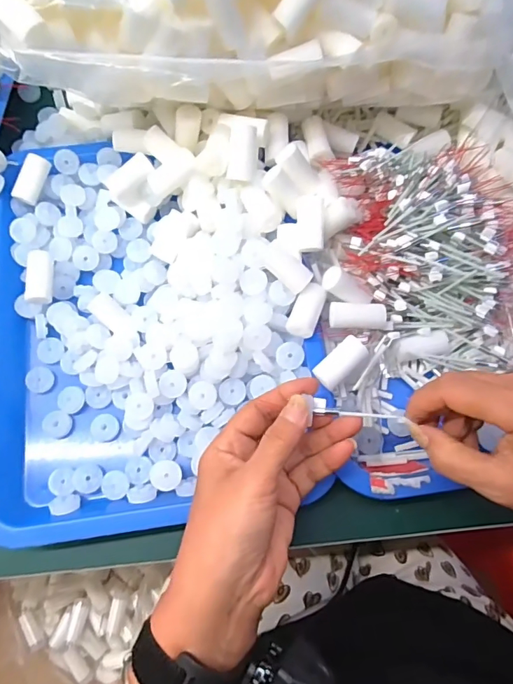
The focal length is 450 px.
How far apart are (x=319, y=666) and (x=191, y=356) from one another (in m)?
0.211

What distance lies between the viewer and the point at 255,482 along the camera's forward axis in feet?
0.811

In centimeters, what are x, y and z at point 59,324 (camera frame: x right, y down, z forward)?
(-15.7, -1.4, 36.0)

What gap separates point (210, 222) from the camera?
0.365 metres

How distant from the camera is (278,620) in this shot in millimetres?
391

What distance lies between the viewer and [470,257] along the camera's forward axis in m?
0.341

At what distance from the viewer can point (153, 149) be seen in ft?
1.216

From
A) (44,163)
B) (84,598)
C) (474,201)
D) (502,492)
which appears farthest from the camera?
(84,598)

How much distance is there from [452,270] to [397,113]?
0.613 ft

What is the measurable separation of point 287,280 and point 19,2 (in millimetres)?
239

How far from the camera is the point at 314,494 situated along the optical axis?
1.026 ft

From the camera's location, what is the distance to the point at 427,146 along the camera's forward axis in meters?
0.395

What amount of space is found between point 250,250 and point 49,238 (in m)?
0.181

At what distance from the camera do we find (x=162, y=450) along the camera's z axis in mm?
348

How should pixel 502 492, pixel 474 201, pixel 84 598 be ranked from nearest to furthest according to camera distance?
pixel 502 492, pixel 474 201, pixel 84 598

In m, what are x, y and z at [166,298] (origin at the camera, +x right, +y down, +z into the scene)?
(-0.073, -0.035, 0.363)

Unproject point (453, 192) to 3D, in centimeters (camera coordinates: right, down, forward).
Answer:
(15.8, -12.0, 36.5)

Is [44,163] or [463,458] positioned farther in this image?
[44,163]

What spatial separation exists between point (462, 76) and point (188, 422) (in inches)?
13.71

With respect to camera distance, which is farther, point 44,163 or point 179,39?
point 44,163

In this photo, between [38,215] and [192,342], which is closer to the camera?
[192,342]

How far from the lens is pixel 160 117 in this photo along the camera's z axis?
0.402 m
